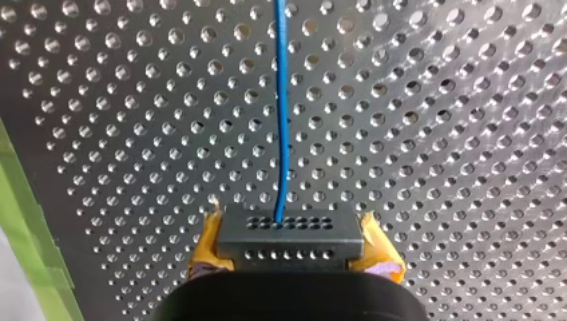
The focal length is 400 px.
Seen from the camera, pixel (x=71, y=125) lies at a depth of 280 mm.
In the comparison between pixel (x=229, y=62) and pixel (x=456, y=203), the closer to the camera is pixel (x=229, y=62).
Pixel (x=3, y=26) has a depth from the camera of 246 mm.
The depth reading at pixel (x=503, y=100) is 247 mm.
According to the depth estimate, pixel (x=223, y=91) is 257 mm from the camera.
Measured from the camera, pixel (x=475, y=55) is 234 mm away.
